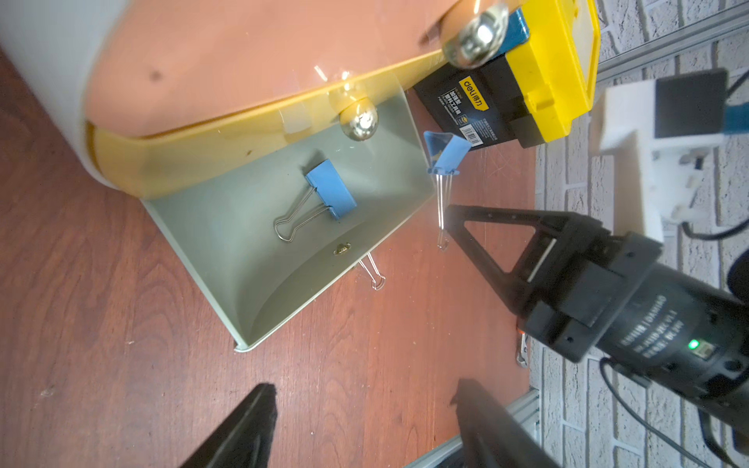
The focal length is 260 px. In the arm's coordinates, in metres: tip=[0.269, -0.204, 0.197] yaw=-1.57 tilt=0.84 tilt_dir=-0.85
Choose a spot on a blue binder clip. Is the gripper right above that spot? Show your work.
Blue binder clip: at (323, 178)
Where the gripper would land: (277, 331)
Offset right in the picture ≈ 0.065 m
Offset up in the picture ≈ 0.114 m
Picture right, in the arm's axes = (cos(yaw), sin(yaw)) = (cos(-1.57), sin(-1.57)) = (0.001, -1.000)
Picture up, in the arm's axes = (-sin(yaw), cos(yaw)) = (1.000, 0.001)
Move = offset right · picture right + offset up · picture up = 0.065 · (0.001, -1.000) + 0.114 · (1.000, 0.001) = (0.114, -0.065) m
New position = tip + move = (0.269, -0.204) + (0.114, -0.065) = (0.383, -0.269) m
Length of the move = √(0.114² + (-0.065)²) = 0.131 m
Lined up (within 0.02 m)? 0.131 ≥ 0.02, so no
